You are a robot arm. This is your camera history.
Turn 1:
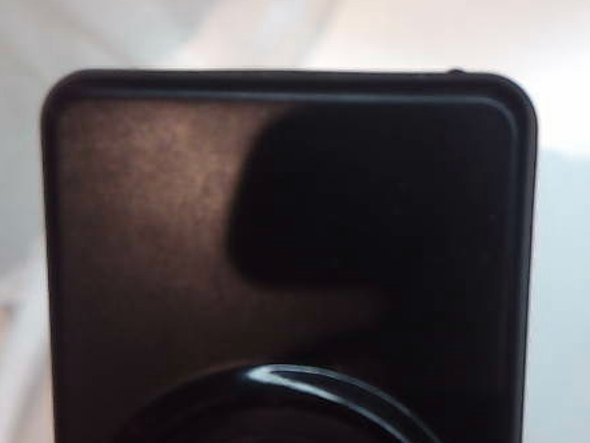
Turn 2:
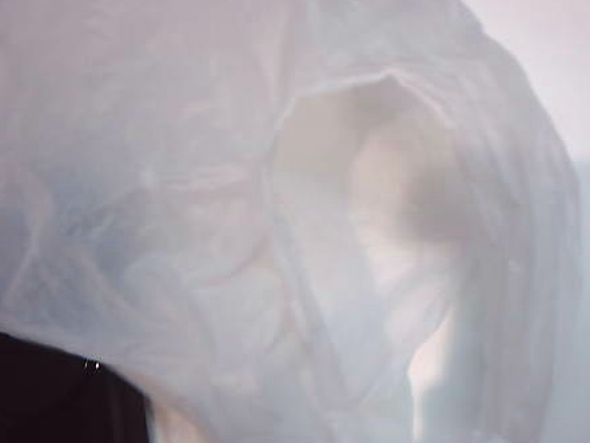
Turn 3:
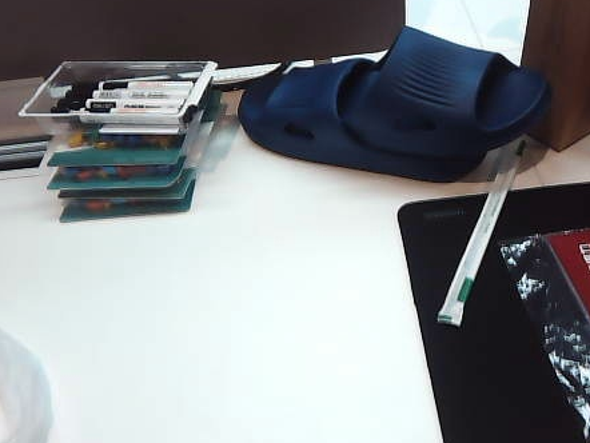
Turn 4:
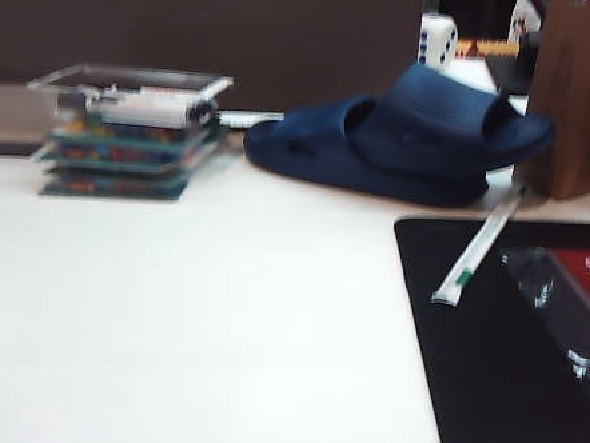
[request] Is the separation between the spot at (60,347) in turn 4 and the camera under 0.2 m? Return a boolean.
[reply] false
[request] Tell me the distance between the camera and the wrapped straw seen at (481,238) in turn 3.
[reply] 0.511 m
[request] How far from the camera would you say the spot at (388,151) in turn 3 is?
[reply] 0.584 m
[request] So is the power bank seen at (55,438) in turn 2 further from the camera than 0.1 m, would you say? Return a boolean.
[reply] true
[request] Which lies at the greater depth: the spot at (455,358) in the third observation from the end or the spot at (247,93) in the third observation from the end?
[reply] the spot at (247,93) in the third observation from the end
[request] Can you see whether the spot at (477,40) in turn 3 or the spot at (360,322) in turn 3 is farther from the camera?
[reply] the spot at (477,40) in turn 3
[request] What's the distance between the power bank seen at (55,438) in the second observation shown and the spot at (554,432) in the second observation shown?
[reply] 0.175 m
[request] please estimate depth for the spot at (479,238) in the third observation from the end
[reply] 0.205 m
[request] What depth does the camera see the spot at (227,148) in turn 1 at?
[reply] 0.083 m
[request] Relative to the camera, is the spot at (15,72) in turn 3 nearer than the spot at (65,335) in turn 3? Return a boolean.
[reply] false
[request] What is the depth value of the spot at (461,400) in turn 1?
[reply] 0.080 m
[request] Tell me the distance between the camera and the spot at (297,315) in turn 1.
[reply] 0.082 m
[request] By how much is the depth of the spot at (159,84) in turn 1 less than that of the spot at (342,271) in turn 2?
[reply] 0.134 m
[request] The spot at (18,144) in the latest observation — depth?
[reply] 0.722 m
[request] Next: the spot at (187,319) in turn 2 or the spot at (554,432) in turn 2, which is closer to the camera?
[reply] the spot at (554,432) in turn 2
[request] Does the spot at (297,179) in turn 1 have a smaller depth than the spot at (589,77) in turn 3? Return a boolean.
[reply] true
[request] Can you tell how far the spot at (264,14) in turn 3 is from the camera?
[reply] 0.707 m
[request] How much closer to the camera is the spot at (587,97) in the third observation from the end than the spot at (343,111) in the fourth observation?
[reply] 0.407 m
